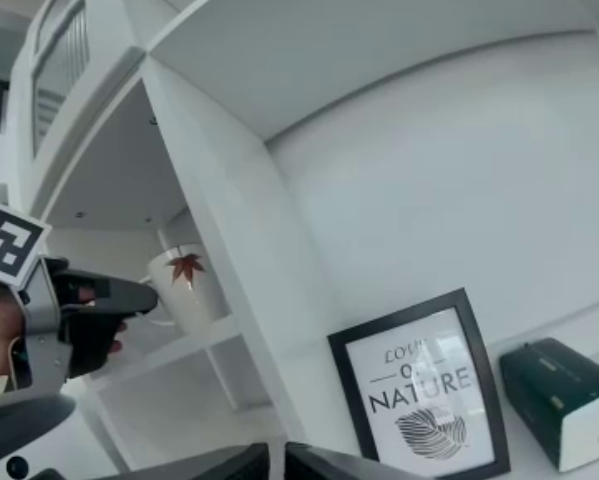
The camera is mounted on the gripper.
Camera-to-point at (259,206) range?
Approx. 0.260 meters.
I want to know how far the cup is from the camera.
Approx. 0.245 meters.
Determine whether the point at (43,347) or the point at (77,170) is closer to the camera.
The point at (43,347).
